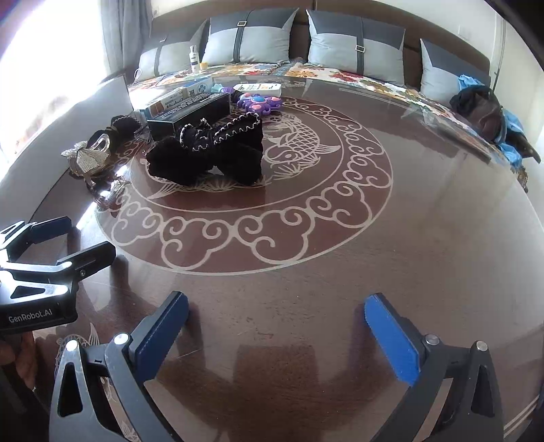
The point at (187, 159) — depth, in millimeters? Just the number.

149

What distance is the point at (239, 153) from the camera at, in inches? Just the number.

5.9

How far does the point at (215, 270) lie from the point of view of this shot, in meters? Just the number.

0.126

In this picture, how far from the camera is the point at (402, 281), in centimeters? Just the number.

12.0

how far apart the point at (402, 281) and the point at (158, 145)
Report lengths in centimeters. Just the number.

21.3

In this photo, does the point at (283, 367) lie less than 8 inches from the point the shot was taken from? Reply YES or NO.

YES

